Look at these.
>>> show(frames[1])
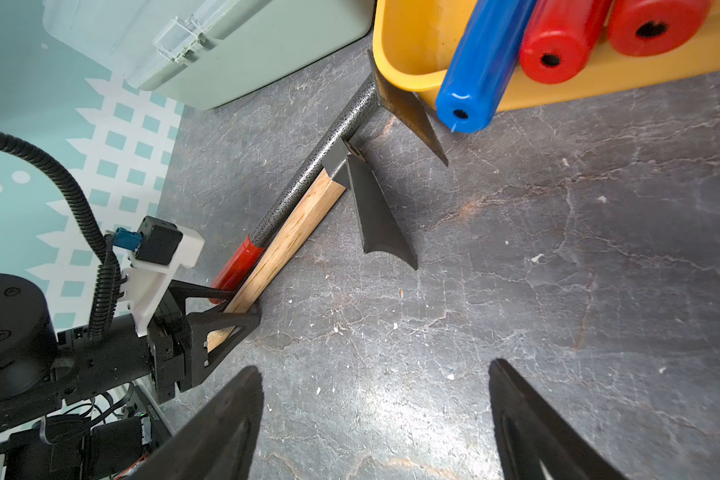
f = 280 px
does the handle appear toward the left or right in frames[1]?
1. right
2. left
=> 1
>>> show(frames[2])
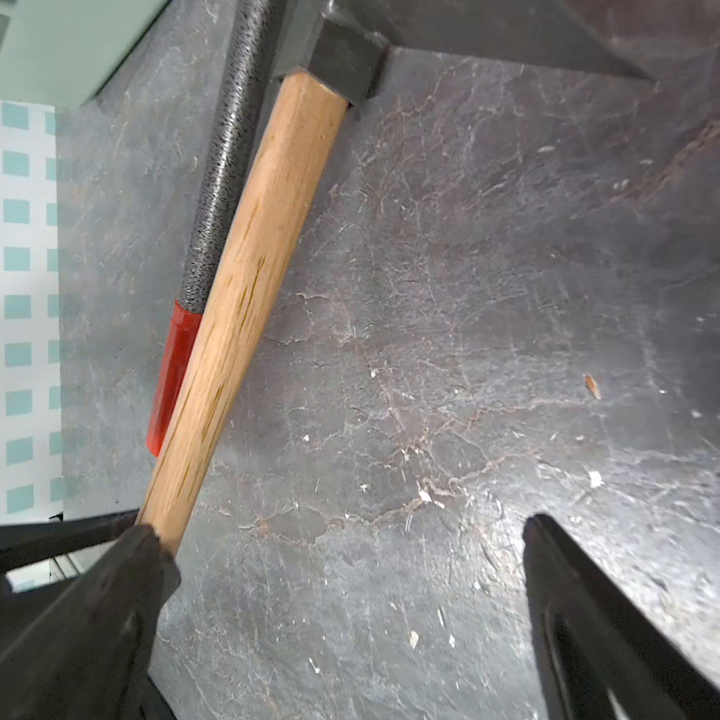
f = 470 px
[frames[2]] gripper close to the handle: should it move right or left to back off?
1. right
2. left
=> 1
